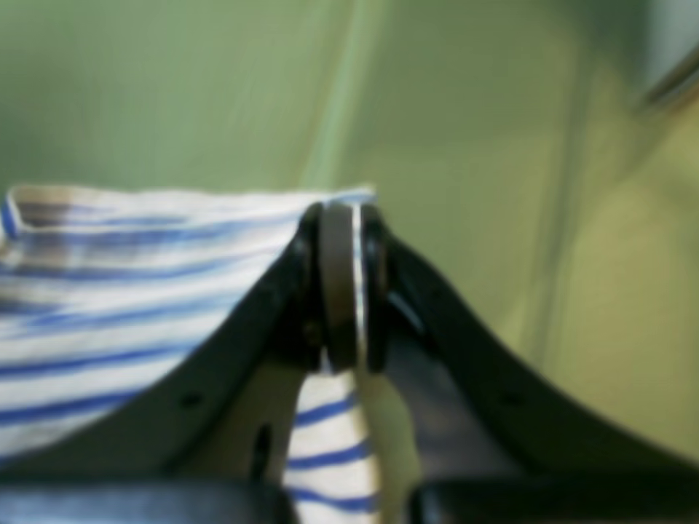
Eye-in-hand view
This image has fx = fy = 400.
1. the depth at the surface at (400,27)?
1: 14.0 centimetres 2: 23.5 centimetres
2
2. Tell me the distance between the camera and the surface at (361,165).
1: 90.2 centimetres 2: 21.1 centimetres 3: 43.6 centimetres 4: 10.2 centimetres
2
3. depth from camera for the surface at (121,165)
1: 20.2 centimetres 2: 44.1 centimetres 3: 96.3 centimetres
1
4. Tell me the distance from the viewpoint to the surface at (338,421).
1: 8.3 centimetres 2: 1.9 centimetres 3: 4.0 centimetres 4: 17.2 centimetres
4
